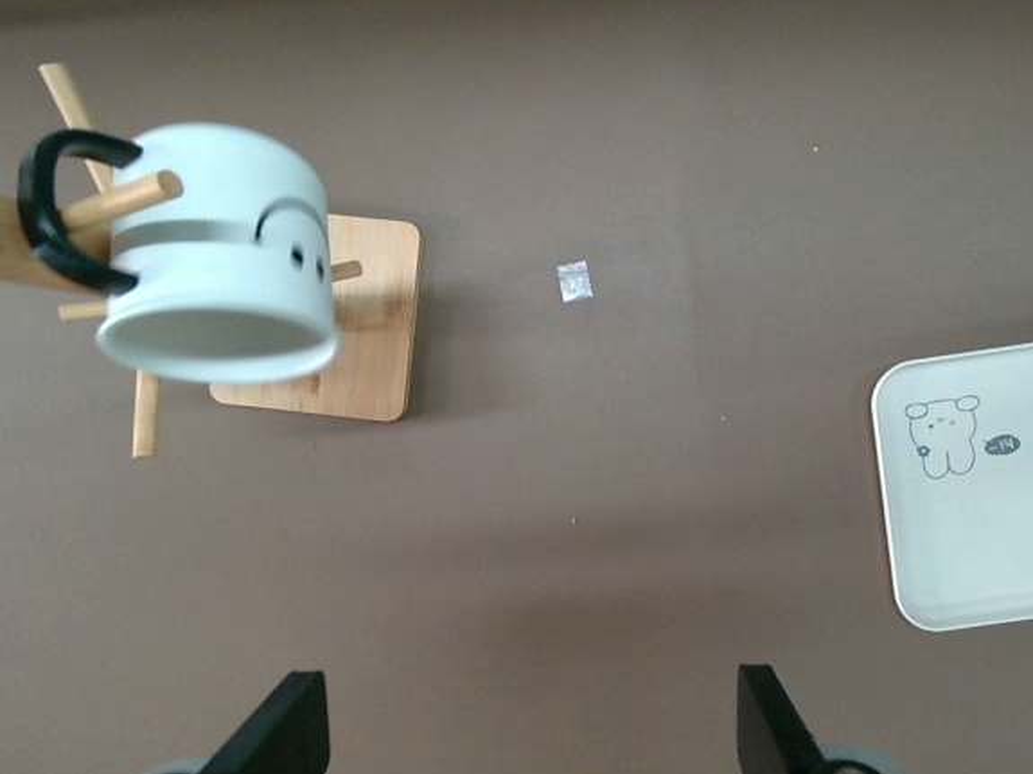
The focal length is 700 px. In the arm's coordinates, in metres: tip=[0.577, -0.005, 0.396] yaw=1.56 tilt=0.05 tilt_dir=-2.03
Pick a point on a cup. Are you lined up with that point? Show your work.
Cup: at (218, 279)
Where the gripper would land: (588, 464)
Gap right in the picture ~ -0.121 m
Gap up in the picture ~ 0.110 m
Picture right, in the arm's axes = (cos(yaw), sin(yaw)) = (cos(1.56), sin(1.56)) = (0.011, 1.000)
Picture up, in the arm's axes = (-sin(yaw), cos(yaw)) = (-1.000, 0.011)
Move = gap right * picture right + gap up * picture up = -0.121 * (0.011, 1.000) + 0.110 * (-1.000, 0.011) = (-0.111, -0.120) m
Goal = tip + move = (0.577, -0.005) + (-0.111, -0.120) = (0.466, -0.125) m
Length of the move = sqrt((-0.111)**2 + (-0.120)**2) = 0.163 m
Lined up (within 0.02 m)? 0.163 >= 0.02, so no
